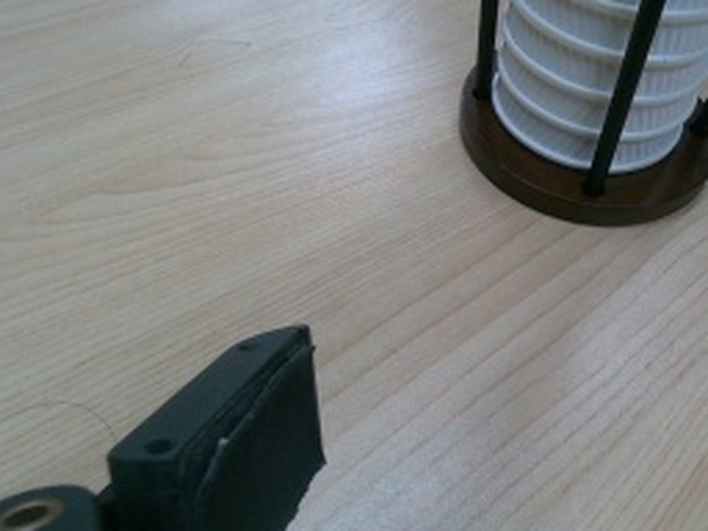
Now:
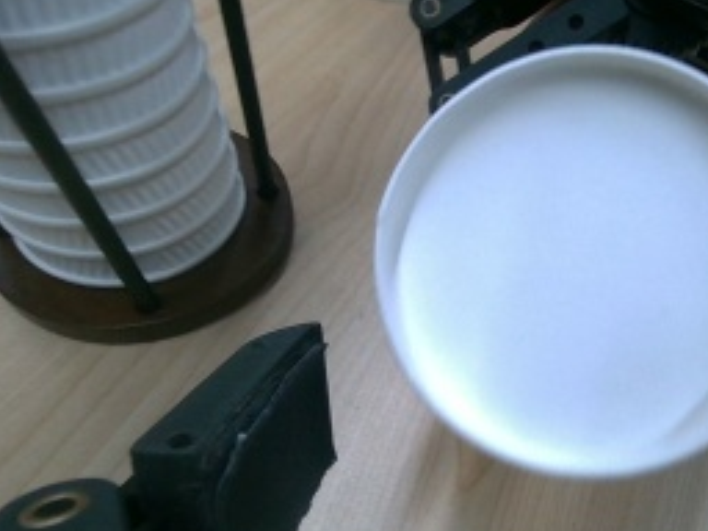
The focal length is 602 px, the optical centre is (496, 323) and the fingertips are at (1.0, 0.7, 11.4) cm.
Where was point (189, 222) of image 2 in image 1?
[657, 127]
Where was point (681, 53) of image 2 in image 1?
out of view
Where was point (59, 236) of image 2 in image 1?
[559, 102]
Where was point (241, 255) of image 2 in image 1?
[671, 175]
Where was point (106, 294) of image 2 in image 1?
[559, 170]
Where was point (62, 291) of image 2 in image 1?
[522, 156]
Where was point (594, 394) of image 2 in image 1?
out of view
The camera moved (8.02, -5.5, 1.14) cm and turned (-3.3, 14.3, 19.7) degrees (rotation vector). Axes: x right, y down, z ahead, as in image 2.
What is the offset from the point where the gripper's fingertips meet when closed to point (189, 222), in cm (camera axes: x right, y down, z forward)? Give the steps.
Same point in image 1: (657, 127)
Lens distortion: small
With the camera's turn undone = (657, 127) rotated by (3.3, -14.3, -19.7) degrees = (427, 75)
Parallax in x = 427 − 189 = 238 px
Pixels from centre = 427 − 496 = -69 px
Depth = (focal length × move right − pixels from centre × move ahead) ÷ parallax = (602 × 8.02 − (-69) × 1.14) ÷ 238 = (4828.04 − (-78.66)) ÷ 238 = 4906.7 ÷ 238 = 20.6 cm
Right of the camera = (x − centre x) × depth ÷ focal length = (189 − 496) × 20.6 ÷ 602 = -10.5 cm
Down from the camera = (y − centre y) × depth ÷ focal length = (222 − 323) × 20.6 ÷ 602 = -3.5 cm
From the fingertips = (right, down, depth) − fingertips = (-10.5, -3.5, 20.6) − (1.0, 0.7, 11.4) = (-11.5, -4.2, 9.2) cm
If I closed now, would that point be between the fingertips? no
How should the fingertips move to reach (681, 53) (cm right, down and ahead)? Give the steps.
Same point in image 1: out of view, so can't triangulate
Depth by eye ≈ 13.3 cm
Right of the camera = (x − centre x) × depth ÷ focal length = (681 − 496) × 13.3 ÷ 602 = 4.1 cm
Down from the camera = (y − centre y) × depth ÷ focal length = (53 − 323) × 13.3 ÷ 602 = -6.0 cm
From the fingertips = (right, down, depth) − fingertips = (4.1, -6.0, 13.3) − (1.0, 0.7, 11.4) = (3.1, -6.7, 1.9) cm
If I closed now, would that point be between the fingertips? no
